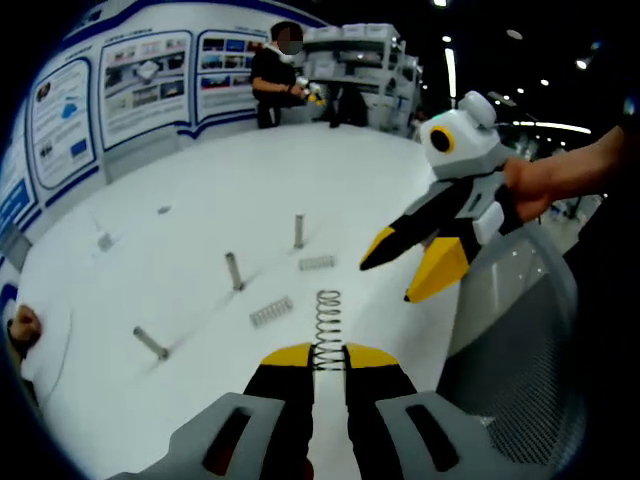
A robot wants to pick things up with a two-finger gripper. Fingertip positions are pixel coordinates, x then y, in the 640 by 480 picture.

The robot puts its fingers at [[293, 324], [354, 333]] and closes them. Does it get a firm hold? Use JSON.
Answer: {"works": false, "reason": "slips"}

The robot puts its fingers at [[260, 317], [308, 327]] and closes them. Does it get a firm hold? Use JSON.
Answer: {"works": false, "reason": "misses"}

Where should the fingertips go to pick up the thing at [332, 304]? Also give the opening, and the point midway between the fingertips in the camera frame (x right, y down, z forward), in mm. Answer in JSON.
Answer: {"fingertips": [[308, 304], [346, 312]], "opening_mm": 47, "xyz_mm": [4, 77, 249]}

